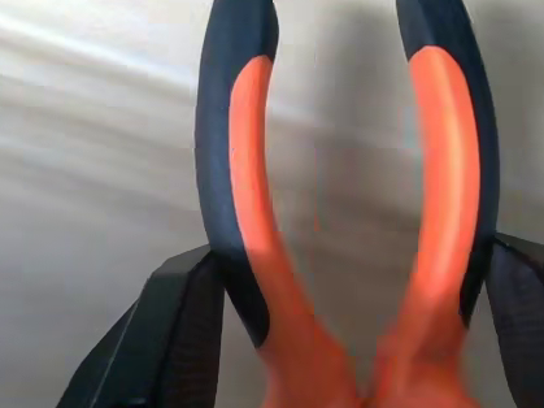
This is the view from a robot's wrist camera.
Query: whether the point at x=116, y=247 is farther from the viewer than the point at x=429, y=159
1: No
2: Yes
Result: 2: Yes
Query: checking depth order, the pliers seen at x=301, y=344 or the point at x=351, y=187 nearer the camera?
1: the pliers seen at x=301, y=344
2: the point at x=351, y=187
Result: 1: the pliers seen at x=301, y=344
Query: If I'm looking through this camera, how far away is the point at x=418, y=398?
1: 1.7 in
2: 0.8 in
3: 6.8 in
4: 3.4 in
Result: 4: 3.4 in
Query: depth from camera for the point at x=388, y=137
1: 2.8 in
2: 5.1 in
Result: 2: 5.1 in
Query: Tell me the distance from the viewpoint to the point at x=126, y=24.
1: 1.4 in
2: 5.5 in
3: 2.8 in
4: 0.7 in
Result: 2: 5.5 in
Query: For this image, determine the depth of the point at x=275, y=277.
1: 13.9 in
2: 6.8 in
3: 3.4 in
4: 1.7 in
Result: 3: 3.4 in
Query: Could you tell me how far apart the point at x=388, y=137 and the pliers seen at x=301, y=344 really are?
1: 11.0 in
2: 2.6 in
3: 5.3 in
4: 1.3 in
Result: 2: 2.6 in
